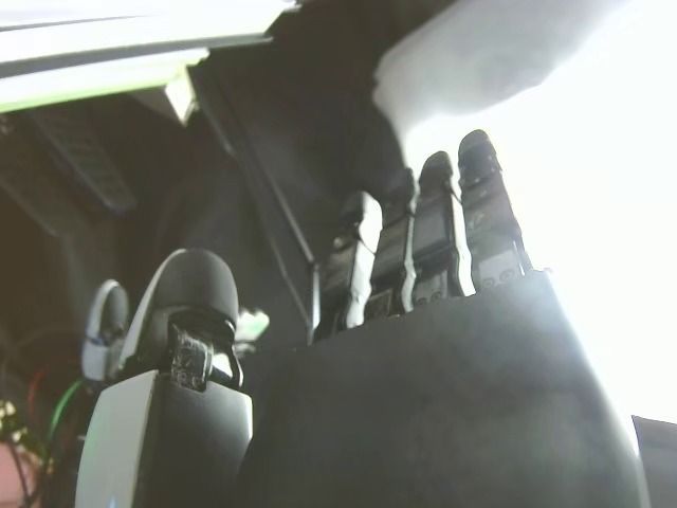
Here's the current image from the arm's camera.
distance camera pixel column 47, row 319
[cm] 86.4 cm
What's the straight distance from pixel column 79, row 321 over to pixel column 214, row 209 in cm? 45.0 cm
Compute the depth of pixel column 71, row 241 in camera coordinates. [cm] 85.0 cm
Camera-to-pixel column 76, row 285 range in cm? 87.1 cm
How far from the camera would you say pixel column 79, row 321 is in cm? 88.7 cm
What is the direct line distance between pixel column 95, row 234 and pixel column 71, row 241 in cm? 5.8 cm
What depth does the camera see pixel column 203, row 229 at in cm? 90.3 cm
